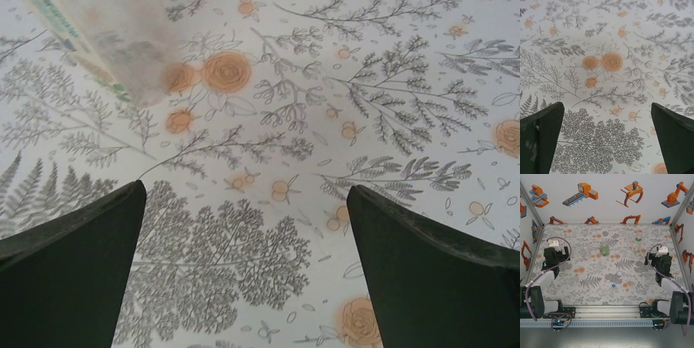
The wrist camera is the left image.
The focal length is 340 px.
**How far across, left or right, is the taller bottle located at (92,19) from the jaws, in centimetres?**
Left by 8.1 centimetres.

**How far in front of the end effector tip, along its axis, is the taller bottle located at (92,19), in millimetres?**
84 millimetres.

